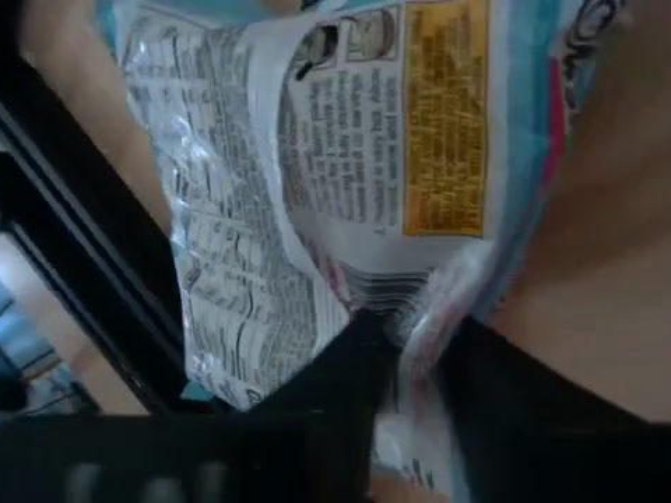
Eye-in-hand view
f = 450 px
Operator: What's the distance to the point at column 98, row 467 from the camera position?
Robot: about 36 millimeters
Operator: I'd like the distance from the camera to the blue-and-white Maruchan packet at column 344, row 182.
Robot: about 87 millimeters
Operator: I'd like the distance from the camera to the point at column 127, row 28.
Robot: about 123 millimeters
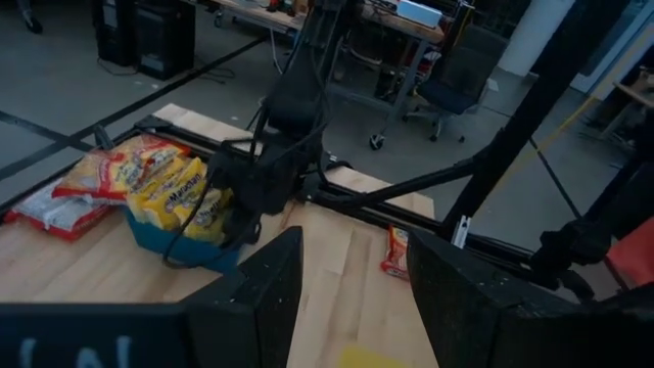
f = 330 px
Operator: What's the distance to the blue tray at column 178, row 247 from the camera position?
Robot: about 519 millimeters
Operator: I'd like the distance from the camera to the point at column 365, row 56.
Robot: about 3234 millimeters
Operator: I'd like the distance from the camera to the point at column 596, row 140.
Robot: about 4978 millimeters
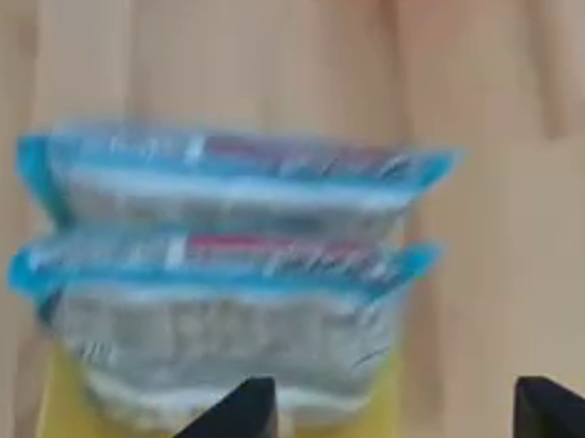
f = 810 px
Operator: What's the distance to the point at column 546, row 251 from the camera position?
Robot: about 386 millimeters
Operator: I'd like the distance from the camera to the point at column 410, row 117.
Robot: about 409 millimeters
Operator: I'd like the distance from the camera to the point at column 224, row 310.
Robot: about 263 millimeters
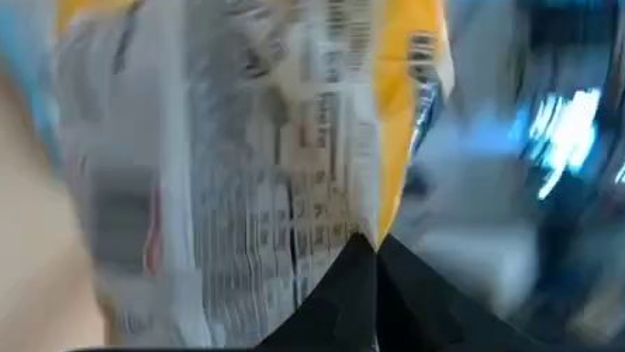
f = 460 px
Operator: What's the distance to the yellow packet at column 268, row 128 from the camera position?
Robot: about 119 millimeters
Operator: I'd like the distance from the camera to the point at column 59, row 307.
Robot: about 330 millimeters
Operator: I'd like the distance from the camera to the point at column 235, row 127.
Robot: about 122 millimeters
